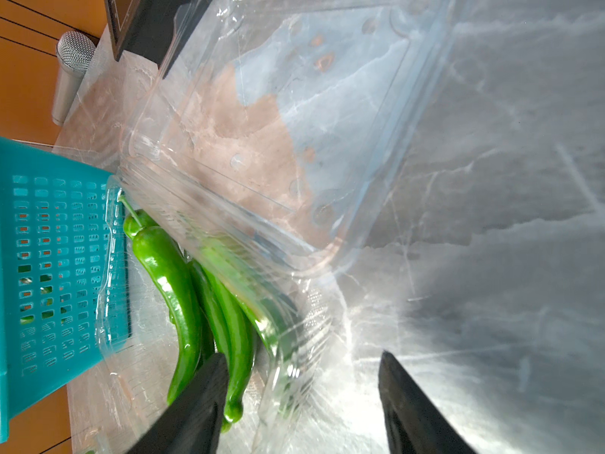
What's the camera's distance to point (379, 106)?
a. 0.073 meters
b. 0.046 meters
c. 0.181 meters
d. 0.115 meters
d. 0.115 meters
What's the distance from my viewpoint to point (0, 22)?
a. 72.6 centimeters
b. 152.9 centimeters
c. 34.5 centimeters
c. 34.5 centimeters
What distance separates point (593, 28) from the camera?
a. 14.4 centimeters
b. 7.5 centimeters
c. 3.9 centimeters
b. 7.5 centimeters
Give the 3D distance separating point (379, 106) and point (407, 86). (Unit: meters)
0.013 meters
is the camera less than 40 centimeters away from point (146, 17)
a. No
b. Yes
b. Yes
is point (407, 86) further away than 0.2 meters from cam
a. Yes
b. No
b. No
